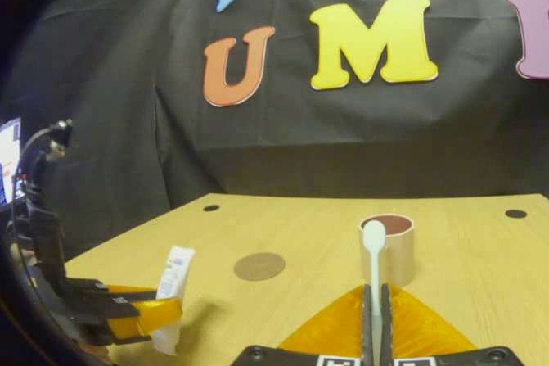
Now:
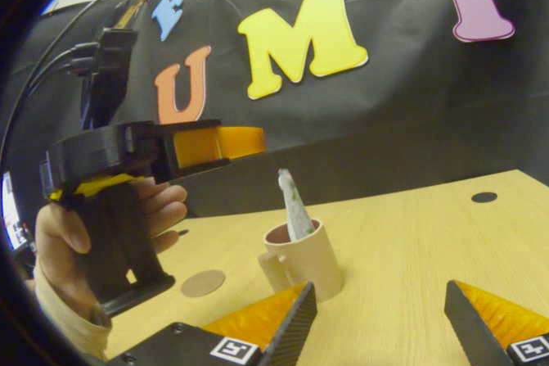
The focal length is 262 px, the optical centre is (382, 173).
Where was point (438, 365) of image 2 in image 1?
[506, 335]
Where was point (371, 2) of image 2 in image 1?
[446, 21]
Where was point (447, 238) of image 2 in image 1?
[492, 243]
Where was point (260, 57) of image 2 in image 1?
[330, 51]
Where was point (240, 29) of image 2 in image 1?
[313, 18]
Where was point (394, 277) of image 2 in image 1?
[456, 270]
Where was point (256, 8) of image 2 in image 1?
[331, 1]
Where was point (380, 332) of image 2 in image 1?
[456, 312]
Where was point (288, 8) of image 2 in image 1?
[365, 9]
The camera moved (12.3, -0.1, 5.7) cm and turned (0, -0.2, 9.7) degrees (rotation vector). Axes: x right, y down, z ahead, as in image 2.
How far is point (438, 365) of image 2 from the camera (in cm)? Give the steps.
Same point in image 1: (506, 335)
Lens distortion: too large to triangulate
Estimated depth ~ 15.3 cm
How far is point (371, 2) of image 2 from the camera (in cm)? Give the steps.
Same point in image 1: (446, 21)
Lens distortion: too large to triangulate
Estimated depth ~ 50.9 cm
